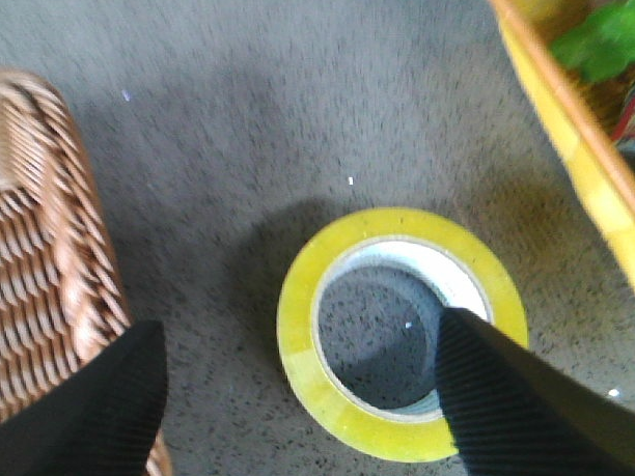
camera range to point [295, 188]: 30.2 cm
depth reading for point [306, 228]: 29.4 cm
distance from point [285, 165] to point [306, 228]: 4.2 cm
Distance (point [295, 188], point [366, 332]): 9.4 cm
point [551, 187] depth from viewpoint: 29.5 cm
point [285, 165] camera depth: 30.6 cm
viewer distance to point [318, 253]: 22.9 cm
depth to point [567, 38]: 28.0 cm
